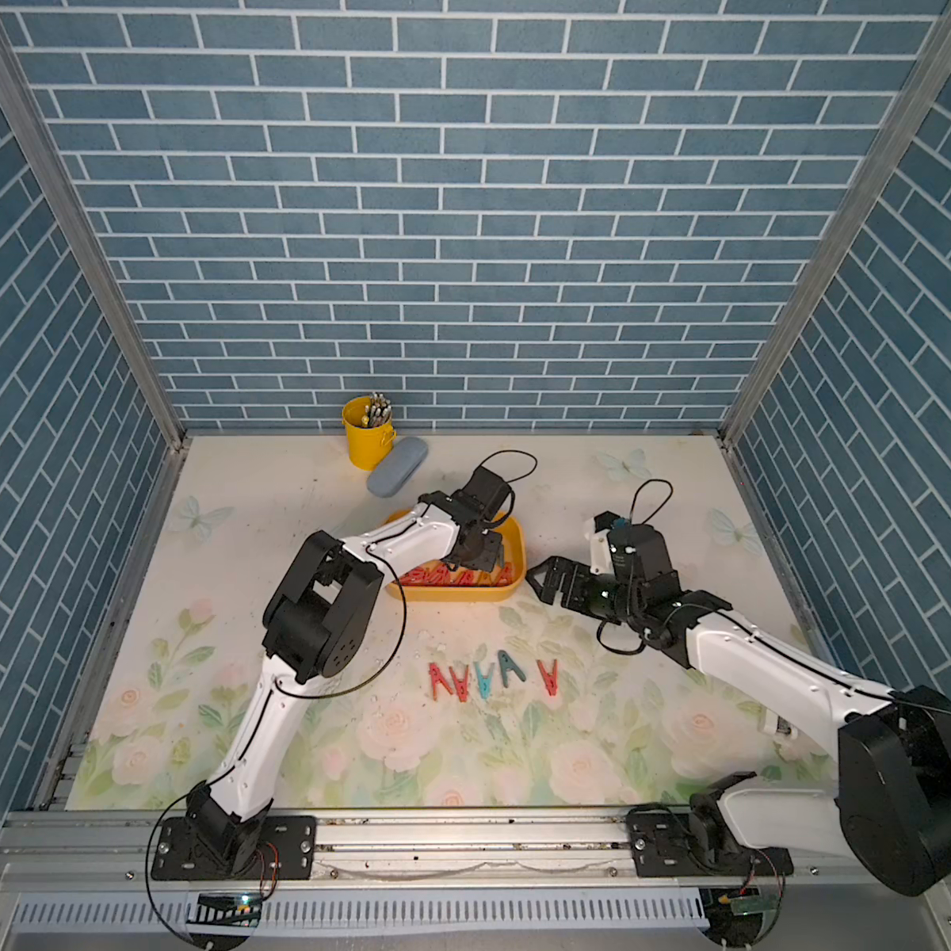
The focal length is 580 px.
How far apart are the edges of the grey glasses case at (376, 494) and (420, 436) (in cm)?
15.8
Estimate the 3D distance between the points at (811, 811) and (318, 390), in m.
1.00
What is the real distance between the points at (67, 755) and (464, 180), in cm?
102.8
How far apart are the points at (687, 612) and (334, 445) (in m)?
0.78
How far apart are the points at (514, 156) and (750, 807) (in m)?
0.89
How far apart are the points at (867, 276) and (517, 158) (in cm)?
56.4
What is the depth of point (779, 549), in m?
1.11
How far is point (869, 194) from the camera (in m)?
0.86
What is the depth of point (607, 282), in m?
1.00
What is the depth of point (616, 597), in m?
0.74
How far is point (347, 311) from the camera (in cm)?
104.6
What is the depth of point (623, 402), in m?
1.22
